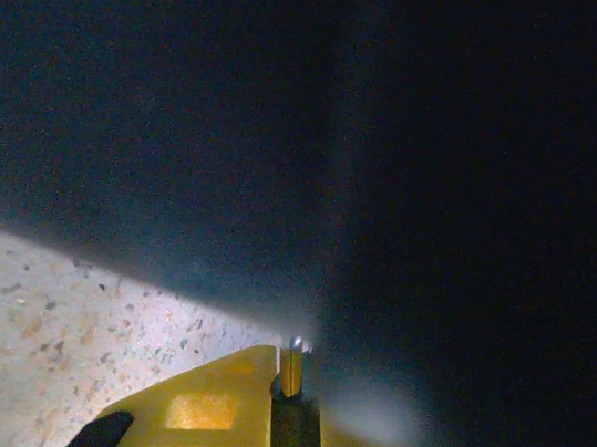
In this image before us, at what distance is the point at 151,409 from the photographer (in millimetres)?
65

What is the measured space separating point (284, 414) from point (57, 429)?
5.3 cm

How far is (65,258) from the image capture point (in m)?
0.081

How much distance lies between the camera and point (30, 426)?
0.274 feet

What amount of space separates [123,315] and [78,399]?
2.0 centimetres

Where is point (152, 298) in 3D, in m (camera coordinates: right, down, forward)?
(-0.038, 0.020, 0.113)

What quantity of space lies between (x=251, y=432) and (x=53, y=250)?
0.049 meters

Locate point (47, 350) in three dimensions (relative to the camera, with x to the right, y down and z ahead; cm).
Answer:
(-4.9, 2.5, 8.2)

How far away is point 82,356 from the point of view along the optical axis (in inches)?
3.66

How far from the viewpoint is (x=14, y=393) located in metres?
0.078

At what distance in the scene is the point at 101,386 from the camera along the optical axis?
0.102m

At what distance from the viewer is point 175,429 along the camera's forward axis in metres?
0.061

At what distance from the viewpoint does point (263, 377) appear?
75 mm

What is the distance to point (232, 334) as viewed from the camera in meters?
0.176

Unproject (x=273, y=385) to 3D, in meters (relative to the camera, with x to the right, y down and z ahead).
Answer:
(-0.004, 0.027, 0.073)
